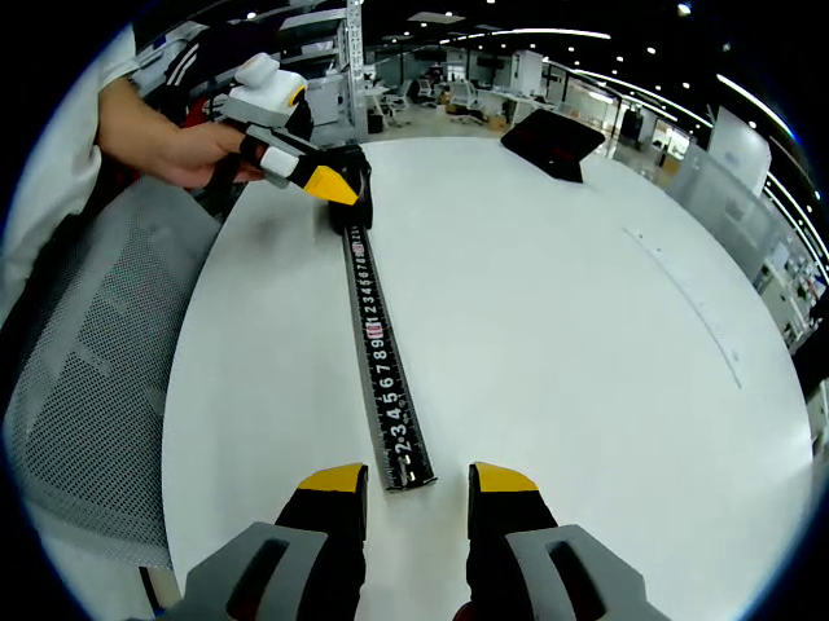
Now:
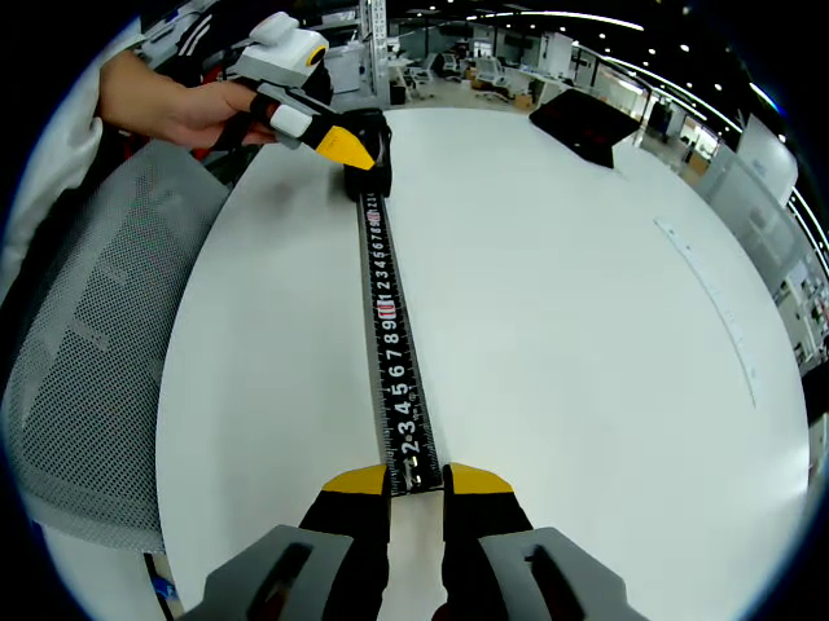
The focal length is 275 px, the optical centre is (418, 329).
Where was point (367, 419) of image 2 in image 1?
[359, 425]
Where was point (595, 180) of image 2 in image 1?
[566, 196]
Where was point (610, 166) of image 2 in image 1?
[580, 181]
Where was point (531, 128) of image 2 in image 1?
[504, 152]
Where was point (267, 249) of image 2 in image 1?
[261, 279]
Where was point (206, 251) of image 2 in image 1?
[202, 282]
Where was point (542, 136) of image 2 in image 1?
[514, 158]
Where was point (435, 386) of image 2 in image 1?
[422, 395]
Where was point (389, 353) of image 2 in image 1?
[379, 368]
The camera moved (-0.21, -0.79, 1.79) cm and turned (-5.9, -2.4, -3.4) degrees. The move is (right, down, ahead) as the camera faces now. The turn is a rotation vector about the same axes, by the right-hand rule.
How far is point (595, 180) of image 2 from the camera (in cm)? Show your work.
In image 1: (566, 196)
Lens distortion: too large to triangulate
Depth ≈ 29.4 cm
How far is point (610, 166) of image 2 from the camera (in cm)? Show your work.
In image 1: (580, 181)
Lens distortion: too large to triangulate
Depth ≈ 33.1 cm
